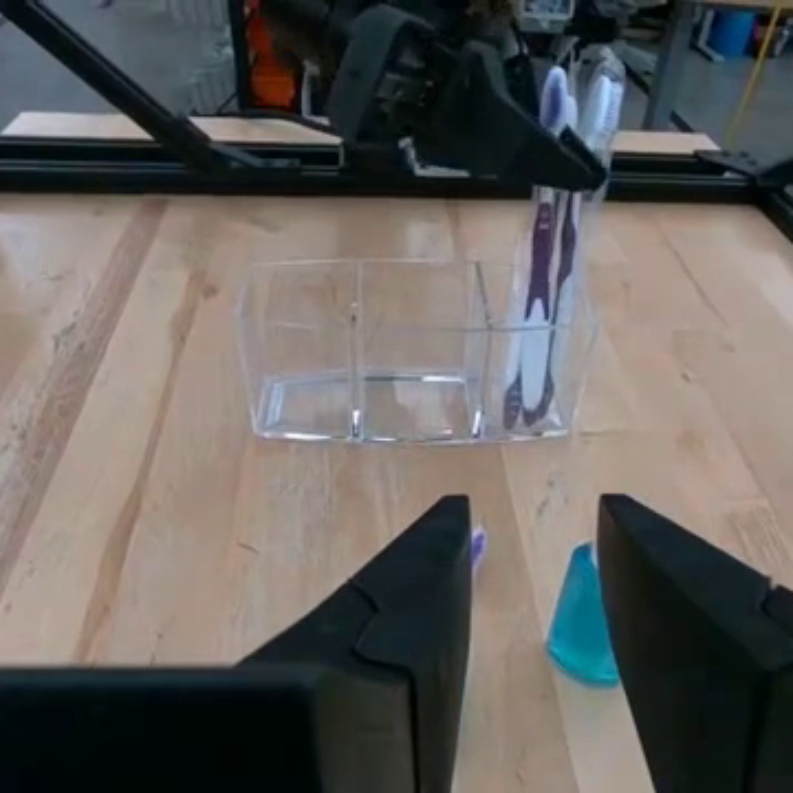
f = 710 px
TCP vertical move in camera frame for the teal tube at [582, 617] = down
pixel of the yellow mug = yellow mug not found
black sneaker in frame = no
